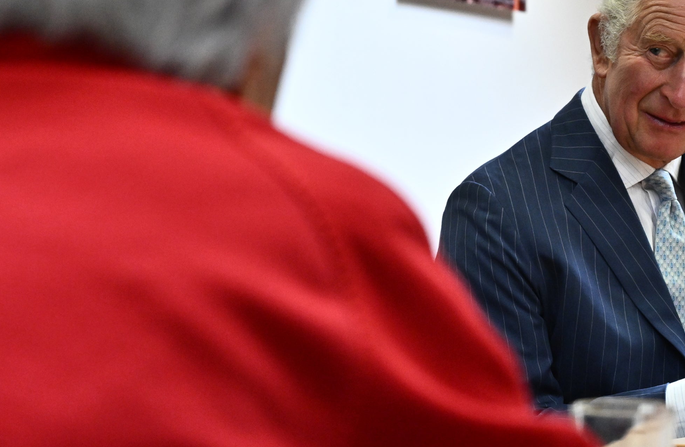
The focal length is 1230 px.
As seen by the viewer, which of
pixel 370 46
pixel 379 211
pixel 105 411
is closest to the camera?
pixel 105 411

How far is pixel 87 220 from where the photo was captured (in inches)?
22.5

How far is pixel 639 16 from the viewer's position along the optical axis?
251 cm

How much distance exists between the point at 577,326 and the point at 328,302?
66.4 inches

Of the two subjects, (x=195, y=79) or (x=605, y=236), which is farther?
(x=605, y=236)

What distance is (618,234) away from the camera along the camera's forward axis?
91.4 inches

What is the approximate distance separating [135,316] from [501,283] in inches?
67.9

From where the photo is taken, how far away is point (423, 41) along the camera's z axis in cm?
417

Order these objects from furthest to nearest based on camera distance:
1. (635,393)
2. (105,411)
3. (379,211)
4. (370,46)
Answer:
1. (370,46)
2. (635,393)
3. (379,211)
4. (105,411)

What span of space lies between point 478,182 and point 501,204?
7cm

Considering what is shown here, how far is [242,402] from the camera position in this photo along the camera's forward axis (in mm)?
566

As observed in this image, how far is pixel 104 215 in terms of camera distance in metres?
0.57

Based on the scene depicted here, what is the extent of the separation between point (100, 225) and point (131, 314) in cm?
5

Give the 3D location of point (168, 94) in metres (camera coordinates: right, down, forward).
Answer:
(-0.09, -0.07, 0.63)

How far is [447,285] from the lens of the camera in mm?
672

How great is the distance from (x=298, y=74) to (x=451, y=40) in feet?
2.67

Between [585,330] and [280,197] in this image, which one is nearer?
[280,197]

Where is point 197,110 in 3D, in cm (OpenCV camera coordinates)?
(-7, -6, 63)

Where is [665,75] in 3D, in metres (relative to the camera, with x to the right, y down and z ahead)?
(0.62, -0.28, 2.45)

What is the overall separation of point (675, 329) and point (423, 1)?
2133 mm

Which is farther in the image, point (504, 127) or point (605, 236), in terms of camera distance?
point (504, 127)

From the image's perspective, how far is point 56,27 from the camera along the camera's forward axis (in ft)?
2.12

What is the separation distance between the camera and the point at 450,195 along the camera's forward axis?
2626 mm
